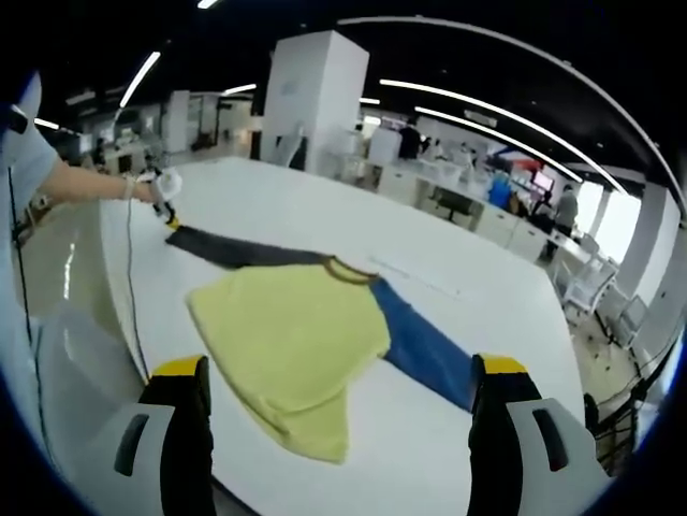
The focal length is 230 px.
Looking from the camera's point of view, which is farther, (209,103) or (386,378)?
(209,103)

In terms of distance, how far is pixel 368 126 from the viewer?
525.7 cm

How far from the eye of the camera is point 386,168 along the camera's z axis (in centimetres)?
233.8

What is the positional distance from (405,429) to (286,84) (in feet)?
11.533

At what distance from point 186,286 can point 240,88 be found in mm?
6445

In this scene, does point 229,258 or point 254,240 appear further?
point 254,240

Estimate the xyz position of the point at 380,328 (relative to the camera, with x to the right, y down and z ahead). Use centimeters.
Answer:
(7.4, 12.5, 39.6)

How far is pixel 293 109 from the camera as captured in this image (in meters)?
2.544

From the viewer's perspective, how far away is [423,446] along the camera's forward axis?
0.712 ft

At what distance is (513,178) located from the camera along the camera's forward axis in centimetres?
418.3

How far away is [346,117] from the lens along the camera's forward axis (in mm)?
2874

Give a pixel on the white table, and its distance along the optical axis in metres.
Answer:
[268, 204], 0.816 metres

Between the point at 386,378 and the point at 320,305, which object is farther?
the point at 320,305

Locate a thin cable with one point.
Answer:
(129, 274)

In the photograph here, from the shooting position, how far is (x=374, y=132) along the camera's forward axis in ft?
7.456

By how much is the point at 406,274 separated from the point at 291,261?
0.289 meters

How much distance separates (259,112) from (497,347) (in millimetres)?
3816

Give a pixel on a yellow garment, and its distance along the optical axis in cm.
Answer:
(290,344), 33.8 cm

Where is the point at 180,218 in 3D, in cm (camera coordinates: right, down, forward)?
(-53.3, -13.6, 62.5)

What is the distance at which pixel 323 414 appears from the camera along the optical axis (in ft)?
0.809
